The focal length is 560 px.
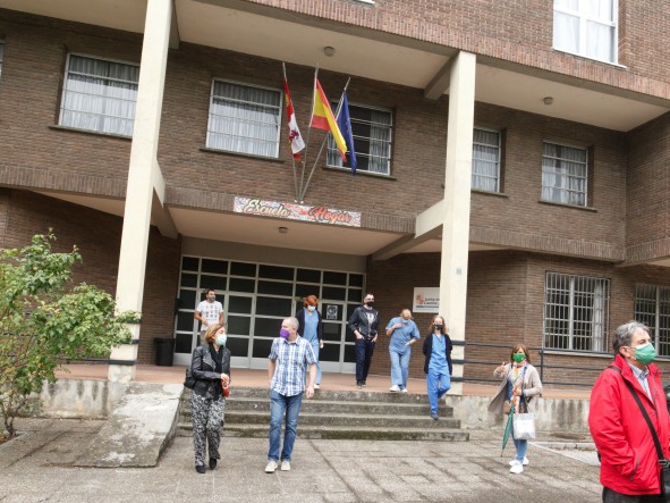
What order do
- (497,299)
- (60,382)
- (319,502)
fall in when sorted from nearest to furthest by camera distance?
(319,502)
(60,382)
(497,299)

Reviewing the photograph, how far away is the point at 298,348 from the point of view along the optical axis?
6841 millimetres

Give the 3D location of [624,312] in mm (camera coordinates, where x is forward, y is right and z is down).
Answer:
(14206, 7771, 1630)

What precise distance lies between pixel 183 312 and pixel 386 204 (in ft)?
20.0

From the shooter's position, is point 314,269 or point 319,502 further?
point 314,269

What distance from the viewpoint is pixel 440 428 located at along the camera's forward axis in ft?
31.0

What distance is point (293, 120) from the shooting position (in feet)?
41.1

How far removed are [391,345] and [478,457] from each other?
10.3ft

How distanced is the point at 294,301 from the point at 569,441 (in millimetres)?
8566

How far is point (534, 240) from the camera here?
44.9 ft

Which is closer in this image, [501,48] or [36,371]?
[36,371]

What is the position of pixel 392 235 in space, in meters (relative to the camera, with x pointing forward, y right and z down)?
(13.60, 1.43, -0.36)

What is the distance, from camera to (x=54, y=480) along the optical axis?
5.94 meters

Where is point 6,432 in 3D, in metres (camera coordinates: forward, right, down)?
(8.17, -4.41, 2.48)

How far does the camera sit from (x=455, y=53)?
39.9ft

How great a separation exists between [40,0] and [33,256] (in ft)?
23.3

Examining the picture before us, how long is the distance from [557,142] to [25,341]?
42.5 feet

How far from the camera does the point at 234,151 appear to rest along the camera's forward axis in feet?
43.4

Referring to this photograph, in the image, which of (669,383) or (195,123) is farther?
(195,123)

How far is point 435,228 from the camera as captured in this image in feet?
39.6

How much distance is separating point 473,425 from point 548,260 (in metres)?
5.75

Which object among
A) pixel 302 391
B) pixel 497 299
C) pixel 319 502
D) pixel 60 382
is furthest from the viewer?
pixel 497 299

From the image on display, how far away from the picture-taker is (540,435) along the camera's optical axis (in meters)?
10.2
